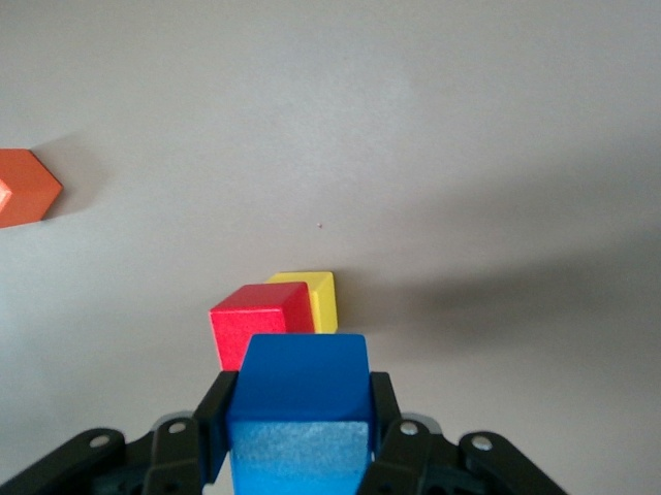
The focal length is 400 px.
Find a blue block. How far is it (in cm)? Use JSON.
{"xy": [300, 415], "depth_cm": 13.0}
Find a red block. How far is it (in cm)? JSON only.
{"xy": [260, 308], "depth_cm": 22.3}
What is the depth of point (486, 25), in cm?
25.6
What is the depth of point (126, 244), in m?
0.363
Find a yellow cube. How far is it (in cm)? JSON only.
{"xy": [320, 283], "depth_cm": 29.3}
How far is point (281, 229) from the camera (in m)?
0.323
